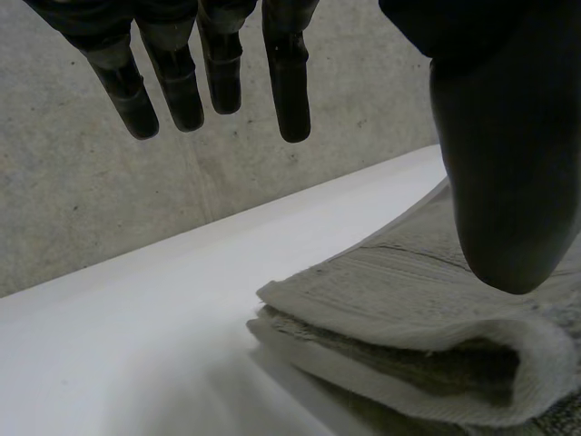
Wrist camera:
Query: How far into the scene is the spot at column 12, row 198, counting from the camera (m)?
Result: 0.536
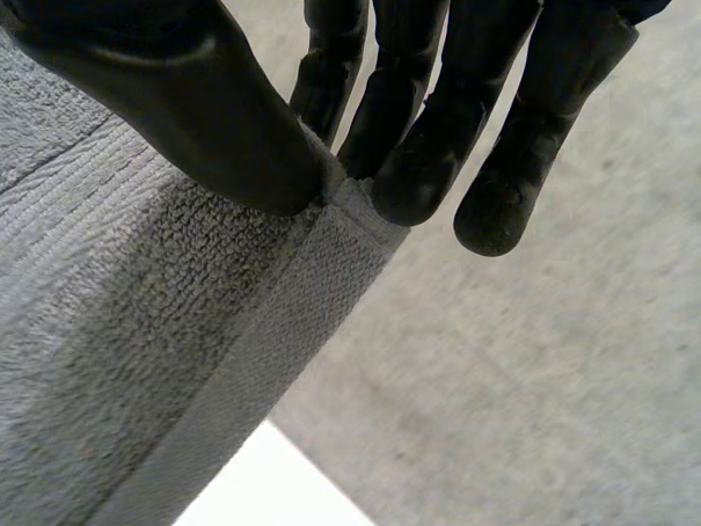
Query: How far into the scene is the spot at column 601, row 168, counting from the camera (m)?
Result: 0.586
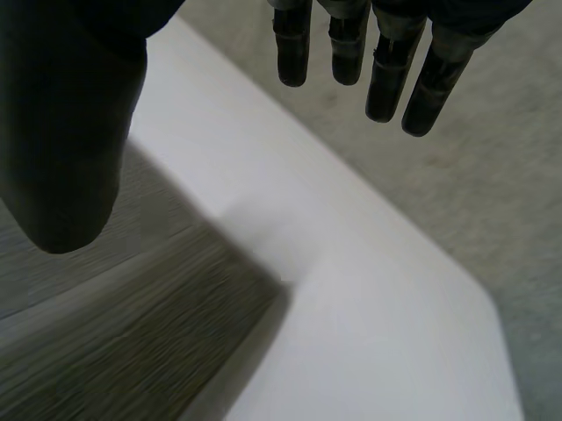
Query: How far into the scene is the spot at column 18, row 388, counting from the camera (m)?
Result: 0.151
